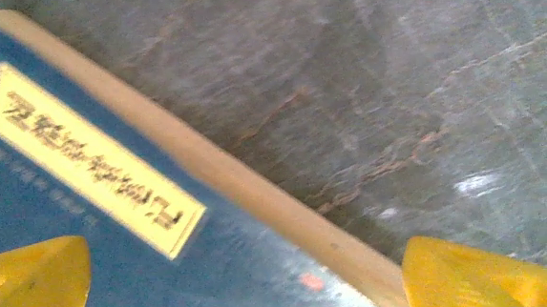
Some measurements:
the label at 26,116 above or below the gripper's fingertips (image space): above
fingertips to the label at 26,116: 0.10 meters
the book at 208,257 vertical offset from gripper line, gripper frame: down 0.03 meters
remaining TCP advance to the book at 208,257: 0.03 meters
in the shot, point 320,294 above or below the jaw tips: below
